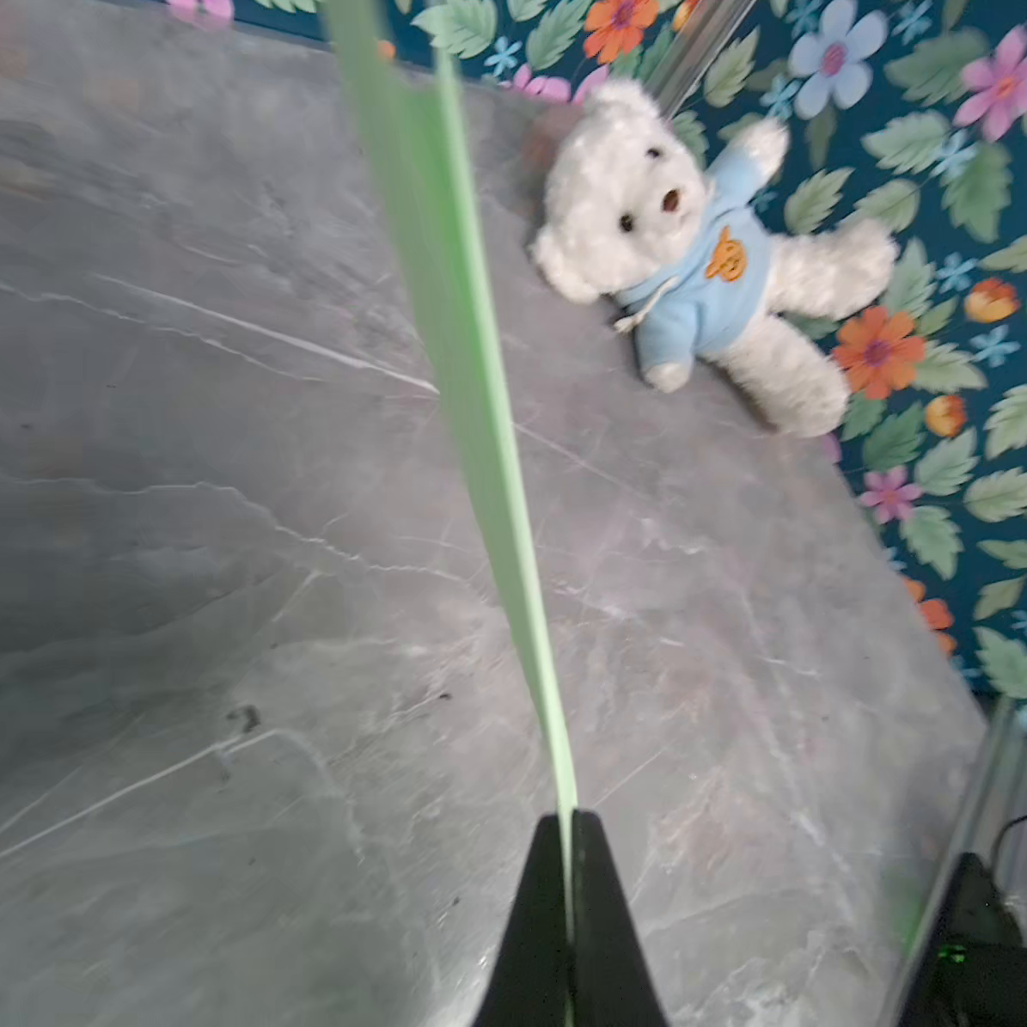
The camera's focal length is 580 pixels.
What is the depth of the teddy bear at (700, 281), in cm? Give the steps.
Real size ~ 22.5 cm
Edge pixels: (664, 392), (753, 122)
Size in the image = sqrt((753 - 664)**2 + (392 - 122)**2) = 284 px
Depth = focal length * real size / size in the image = 580 * 22.5 / 284 = 46.0 cm
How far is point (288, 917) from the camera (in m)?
0.219
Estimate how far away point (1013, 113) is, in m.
0.491
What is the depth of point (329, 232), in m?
0.364
